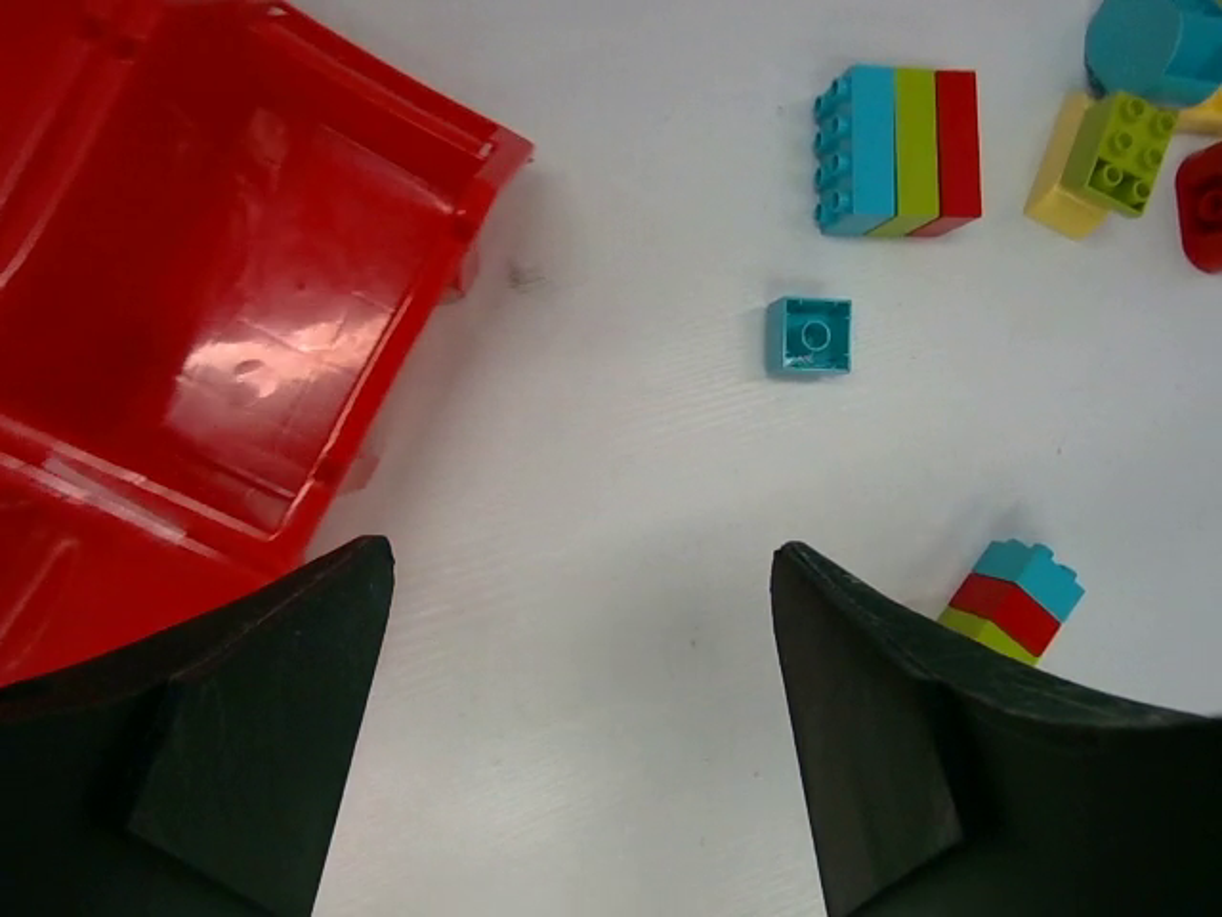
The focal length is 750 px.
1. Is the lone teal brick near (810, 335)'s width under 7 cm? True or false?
true
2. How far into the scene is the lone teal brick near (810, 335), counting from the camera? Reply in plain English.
The depth is 33.0 cm.
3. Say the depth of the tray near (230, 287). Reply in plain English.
Roughly 29.8 cm.
